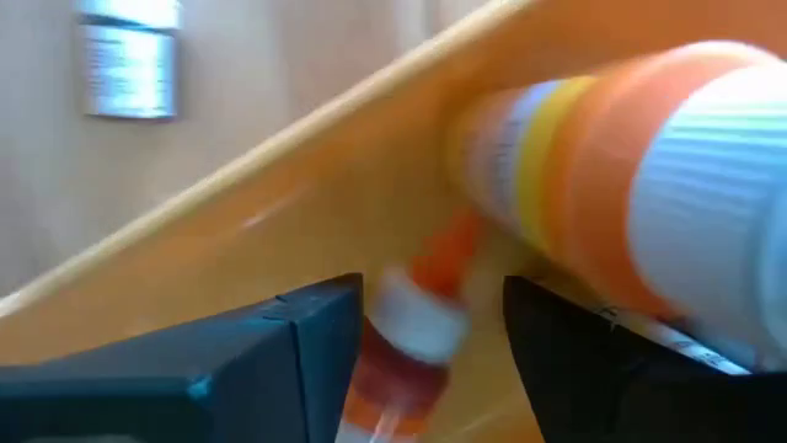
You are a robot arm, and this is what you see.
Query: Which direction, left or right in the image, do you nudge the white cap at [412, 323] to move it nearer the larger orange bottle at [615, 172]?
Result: right
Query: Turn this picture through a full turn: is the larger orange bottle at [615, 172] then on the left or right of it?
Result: right
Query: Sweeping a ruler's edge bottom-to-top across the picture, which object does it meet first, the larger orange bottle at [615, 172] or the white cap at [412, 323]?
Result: the white cap
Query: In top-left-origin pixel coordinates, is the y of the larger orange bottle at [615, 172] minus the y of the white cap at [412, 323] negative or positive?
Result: negative
